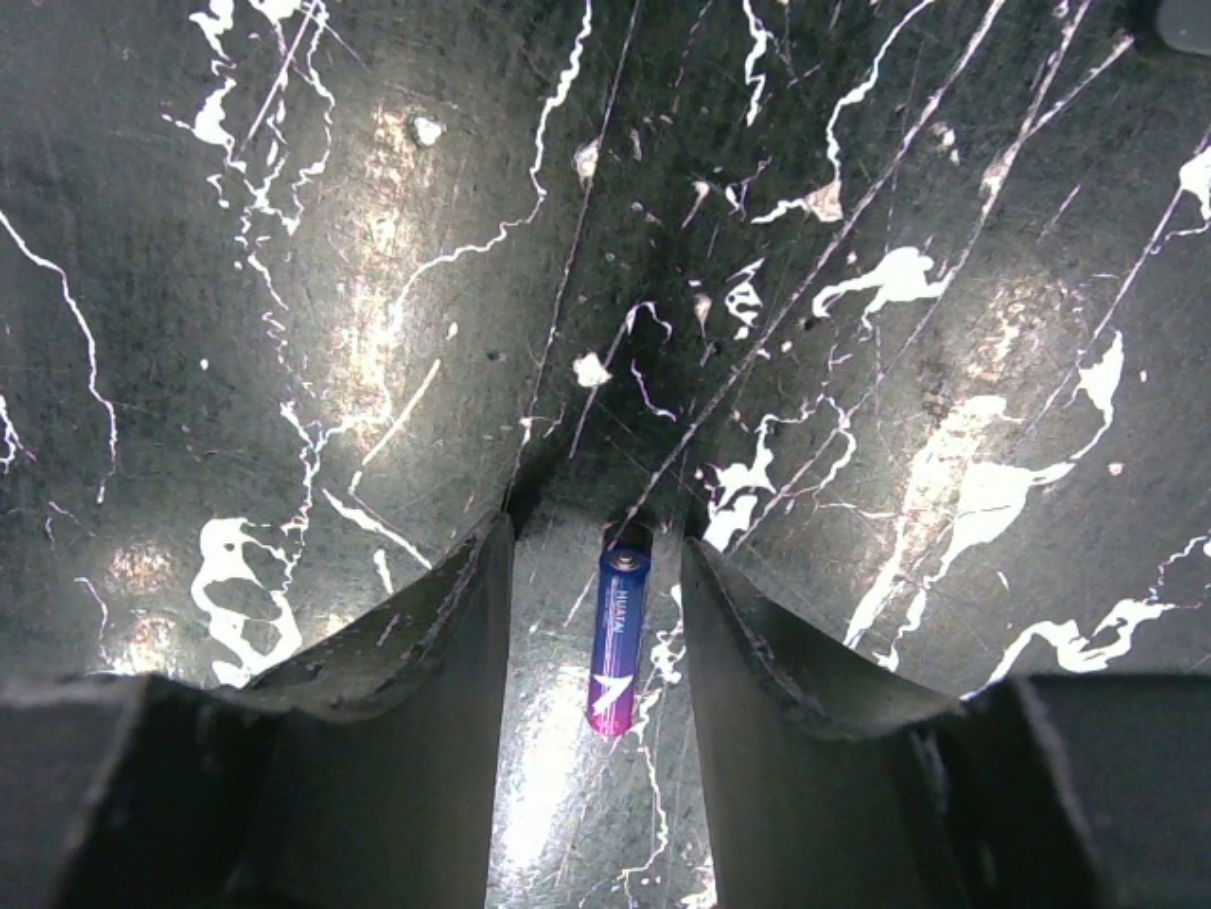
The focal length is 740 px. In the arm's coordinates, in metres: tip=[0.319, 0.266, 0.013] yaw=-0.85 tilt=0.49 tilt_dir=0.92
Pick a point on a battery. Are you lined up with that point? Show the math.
Battery: pixel (625, 567)
Spot straight below the gripper: (604, 559)
Error right in the picture: about 0.004 m
Error up in the picture: about 0.000 m
Picture right, in the arm's axes = (cos(yaw), sin(yaw)) = (cos(-0.85), sin(-0.85)) = (0.660, -0.751)
Picture up, in the arm's axes = (-sin(yaw), cos(yaw)) = (0.751, 0.660)
Move = error right * picture right + error up * picture up = 0.004 * (0.660, -0.751) + 0.000 * (0.751, 0.660) = (0.003, -0.003) m
Target = tip + move = (0.319, 0.266) + (0.003, -0.003) = (0.322, 0.263) m
Length of the move = sqrt(0.003^2 + (-0.003)^2) = 0.004 m
Lined up (within 0.02 m)? 0.004 < 0.02, so yes
